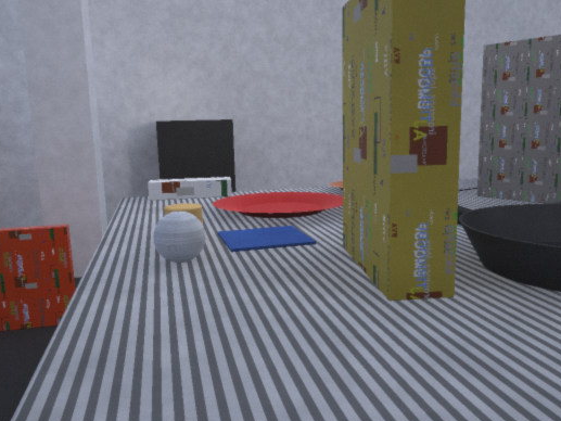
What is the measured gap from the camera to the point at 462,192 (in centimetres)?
104.9

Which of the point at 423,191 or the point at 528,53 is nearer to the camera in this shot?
the point at 423,191

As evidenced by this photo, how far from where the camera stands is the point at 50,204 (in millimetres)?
2636

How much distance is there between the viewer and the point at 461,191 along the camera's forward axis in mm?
1065

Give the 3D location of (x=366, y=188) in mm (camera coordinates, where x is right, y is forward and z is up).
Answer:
(82, 493, 21)

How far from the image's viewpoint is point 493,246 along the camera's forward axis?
0.472m

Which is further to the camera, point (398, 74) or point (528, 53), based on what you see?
point (528, 53)

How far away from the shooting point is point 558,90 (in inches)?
33.57

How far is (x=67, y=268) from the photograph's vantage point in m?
2.044

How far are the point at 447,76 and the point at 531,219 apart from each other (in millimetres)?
295

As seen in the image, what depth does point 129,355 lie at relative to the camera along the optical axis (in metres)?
0.343

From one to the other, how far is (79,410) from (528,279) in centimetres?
38.0

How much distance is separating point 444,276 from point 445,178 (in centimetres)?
8.3

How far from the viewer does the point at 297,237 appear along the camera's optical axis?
2.180 feet

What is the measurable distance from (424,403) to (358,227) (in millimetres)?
270

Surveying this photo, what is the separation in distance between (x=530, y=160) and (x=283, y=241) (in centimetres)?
52.6

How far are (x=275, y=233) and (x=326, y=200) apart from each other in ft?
0.841

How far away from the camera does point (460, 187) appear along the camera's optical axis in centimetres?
113.2

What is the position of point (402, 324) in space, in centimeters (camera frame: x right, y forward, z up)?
(9.1, 38.0, -8.5)

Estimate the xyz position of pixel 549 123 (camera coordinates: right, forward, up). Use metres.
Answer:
(0.458, 0.870, 0.149)
